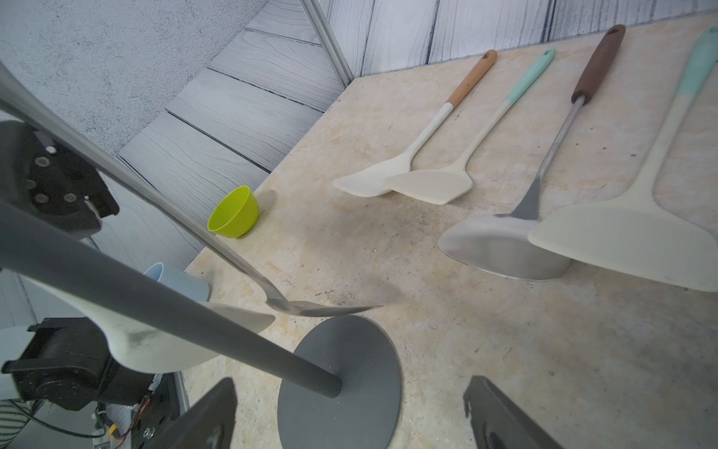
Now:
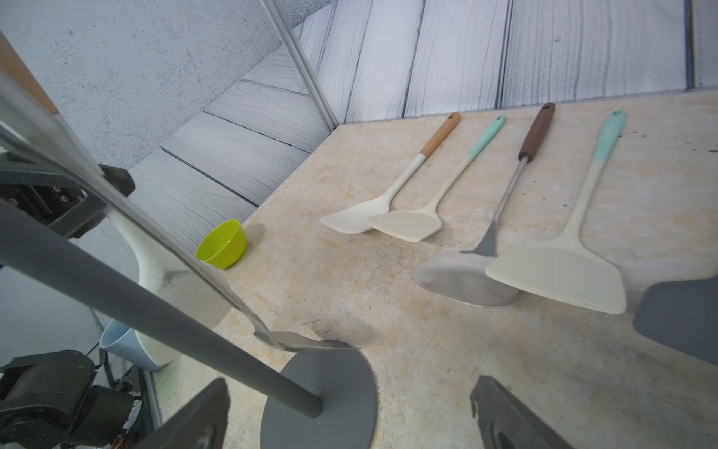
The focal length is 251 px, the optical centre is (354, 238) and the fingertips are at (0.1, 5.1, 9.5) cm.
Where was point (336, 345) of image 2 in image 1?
[351, 319]
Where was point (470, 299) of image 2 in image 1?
[505, 271]
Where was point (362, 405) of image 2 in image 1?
[383, 383]
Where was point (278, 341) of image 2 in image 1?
[294, 305]
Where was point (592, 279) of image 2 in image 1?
[674, 247]
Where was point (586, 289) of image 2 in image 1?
[666, 259]
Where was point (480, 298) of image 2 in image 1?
[518, 269]
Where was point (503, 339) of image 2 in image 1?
[545, 317]
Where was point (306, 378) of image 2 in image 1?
[321, 356]
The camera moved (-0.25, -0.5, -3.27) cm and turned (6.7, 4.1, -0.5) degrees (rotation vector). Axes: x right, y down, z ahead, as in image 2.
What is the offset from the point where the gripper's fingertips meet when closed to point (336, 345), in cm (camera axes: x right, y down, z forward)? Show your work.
In image 1: (351, 319)
Lens distortion: small
With the camera's turn undone = (351, 319) rotated by (-6.7, -4.1, 0.5) degrees = (332, 353)
Disparity in y = 353 - 345 = 8 px, too small to triangulate
Depth by eye: about 30.0 cm
Right of the camera: about -2.1 cm
Down from the camera: about 11.9 cm
Offset = (right, down, depth) - fingertips = (-2.1, 11.9, 30.0) - (0.1, 5.1, 9.5) = (-2.2, 6.8, 20.5) cm
If I closed now, would that point be between the fingertips? no
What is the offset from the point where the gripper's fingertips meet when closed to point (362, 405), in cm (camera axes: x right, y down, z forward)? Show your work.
In image 1: (383, 383)
Lens distortion: small, but non-square pixels can throw off triangulation
Depth by eye: about 24.7 cm
Right of the camera: about 0.8 cm
Down from the camera: about 15.2 cm
Offset = (right, down, depth) - fingertips = (0.8, 15.2, 24.7) - (0.1, 5.1, 9.5) = (0.7, 10.1, 15.2) cm
If I closed now, would that point be between the fingertips? no
